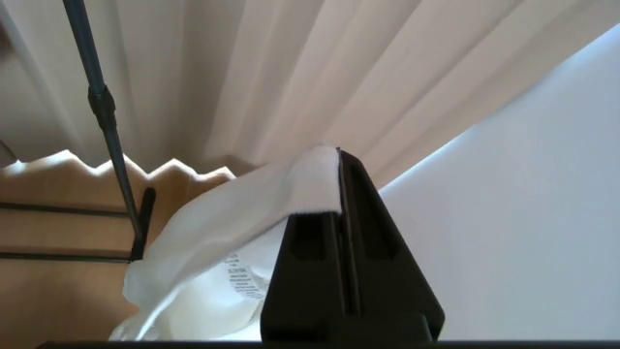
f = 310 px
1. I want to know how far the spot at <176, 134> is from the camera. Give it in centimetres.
Looks like 111.9 cm.
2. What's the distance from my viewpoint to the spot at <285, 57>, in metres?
Roughly 0.765 m from the viewpoint.
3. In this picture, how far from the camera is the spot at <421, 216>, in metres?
About 1.178 m.
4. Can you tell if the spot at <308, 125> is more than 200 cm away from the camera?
no
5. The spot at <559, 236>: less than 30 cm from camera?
no
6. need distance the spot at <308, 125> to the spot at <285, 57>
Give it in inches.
It comes to 11.6 in.
